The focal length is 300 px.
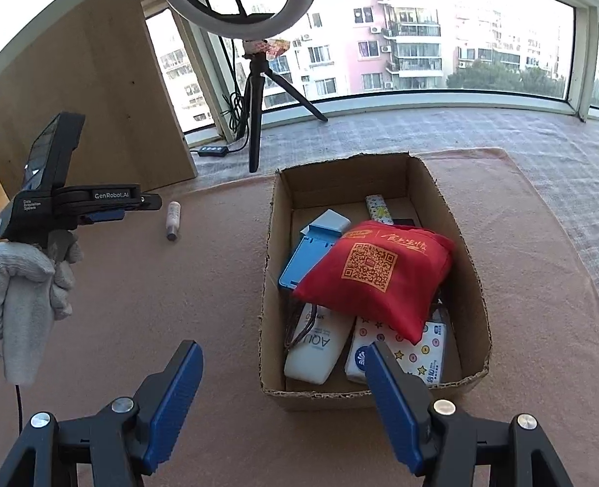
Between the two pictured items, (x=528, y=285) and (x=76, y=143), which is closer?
(x=76, y=143)

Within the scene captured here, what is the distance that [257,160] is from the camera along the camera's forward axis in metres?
0.485

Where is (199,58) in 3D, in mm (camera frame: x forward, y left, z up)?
(449, 172, 336)

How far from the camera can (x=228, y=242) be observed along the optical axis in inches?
15.12

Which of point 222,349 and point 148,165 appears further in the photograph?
point 148,165

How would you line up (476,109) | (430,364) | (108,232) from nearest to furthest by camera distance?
(430,364), (108,232), (476,109)

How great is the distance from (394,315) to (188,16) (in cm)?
49.9

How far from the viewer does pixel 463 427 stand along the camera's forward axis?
0.200 feet

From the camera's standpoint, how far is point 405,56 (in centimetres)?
51.8

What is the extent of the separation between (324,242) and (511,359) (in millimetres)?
221

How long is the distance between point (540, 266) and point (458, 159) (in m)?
0.215

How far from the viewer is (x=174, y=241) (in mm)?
411

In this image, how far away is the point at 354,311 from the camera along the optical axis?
0.224 metres

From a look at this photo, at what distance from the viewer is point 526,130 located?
1.521 ft

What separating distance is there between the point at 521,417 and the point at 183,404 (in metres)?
0.110

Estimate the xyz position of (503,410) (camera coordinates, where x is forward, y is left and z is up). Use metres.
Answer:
(0.187, -0.179, -0.137)

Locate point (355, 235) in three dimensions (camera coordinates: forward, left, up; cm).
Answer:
(25.6, -4.8, 0.7)

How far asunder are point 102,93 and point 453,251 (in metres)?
0.579

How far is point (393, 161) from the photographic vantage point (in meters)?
0.342

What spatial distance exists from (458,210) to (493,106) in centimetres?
40.7

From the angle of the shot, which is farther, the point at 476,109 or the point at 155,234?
the point at 476,109

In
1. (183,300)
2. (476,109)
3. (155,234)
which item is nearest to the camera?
(183,300)

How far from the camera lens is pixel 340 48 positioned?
1.698 ft
